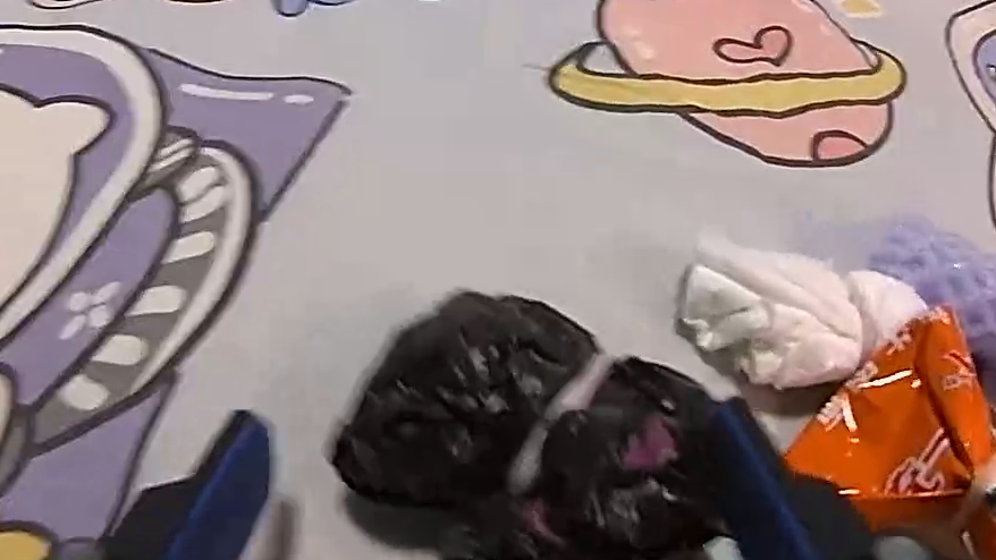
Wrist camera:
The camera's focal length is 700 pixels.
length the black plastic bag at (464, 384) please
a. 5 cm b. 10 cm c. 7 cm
a

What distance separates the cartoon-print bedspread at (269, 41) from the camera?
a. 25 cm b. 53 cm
a

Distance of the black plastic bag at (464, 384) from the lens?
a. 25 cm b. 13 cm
b

